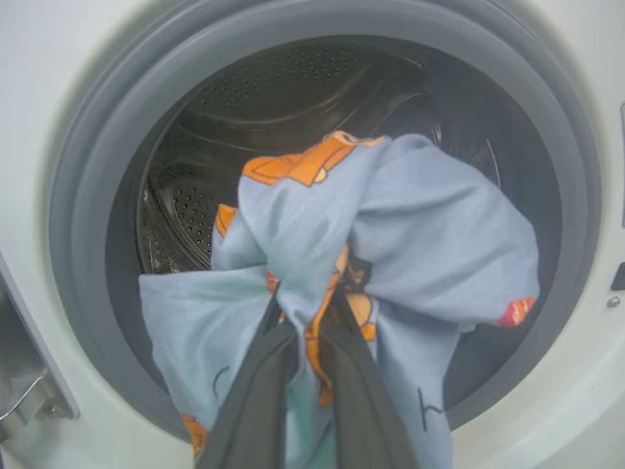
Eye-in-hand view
Prompt: Estimate the distance between the camera and point (103, 169). Reply in plain English.
Response: Measured from the camera, point (103, 169) is 14.7 centimetres away.

Prompt: In this picture, how far from the camera is the blue garment at (441, 222)? Reply in plain English.
Response: The scene depth at the blue garment at (441, 222) is 9.3 centimetres.

Prompt: What's the depth of point (134, 23) in this frame? Reply in plain English.
Response: The camera sees point (134, 23) at a depth of 12.7 centimetres.

Prompt: what is distance between the blue garment at (441, 222) and the seal at (90, 215)
Reply in plain English.
Response: The blue garment at (441, 222) and the seal at (90, 215) are 16.0 centimetres apart.

Prompt: Estimate the distance between the camera and point (92, 187). Reply in plain English.
Response: Point (92, 187) appears at a camera distance of 15.0 centimetres.

Prompt: 30 centimetres: is the seal at (90, 215) farther than that from the camera? (yes/no)
Response: No.

Prompt: I'm trying to tell which is farther from the camera, point (97, 374) or point (350, 182). Reply in plain English.
Response: From the camera's viewpoint, the farther of point (97, 374) and point (350, 182) is point (97, 374).

Prompt: In this picture, how far from the camera is point (140, 120)? Reply in plain English.
Response: Point (140, 120) appears at a camera distance of 14.1 centimetres.

